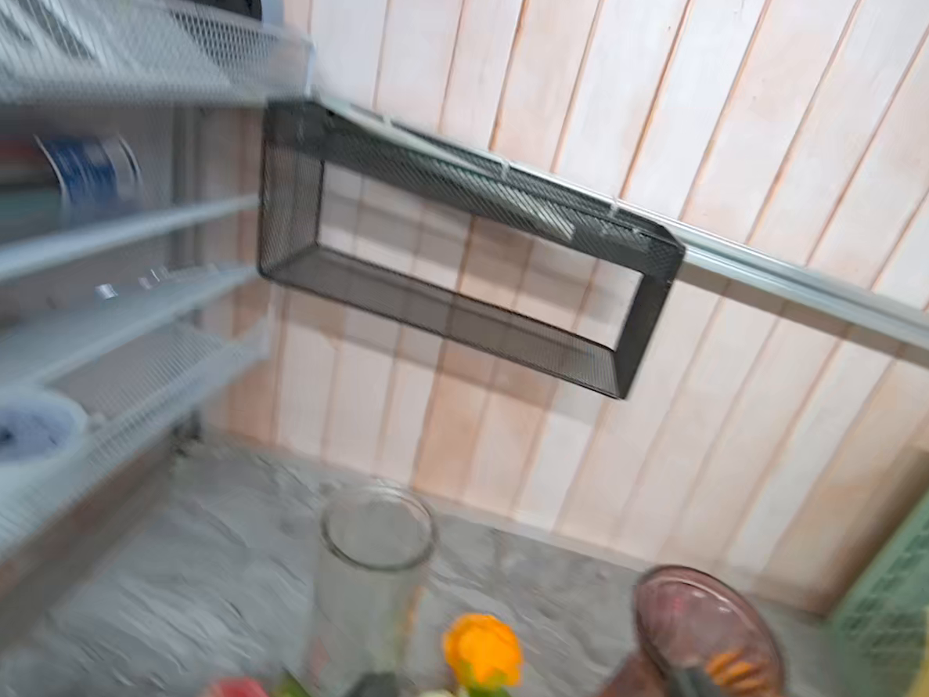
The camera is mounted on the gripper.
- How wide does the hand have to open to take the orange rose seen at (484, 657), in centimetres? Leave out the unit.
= 6.7
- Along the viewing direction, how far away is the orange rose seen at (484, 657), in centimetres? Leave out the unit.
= 44.1
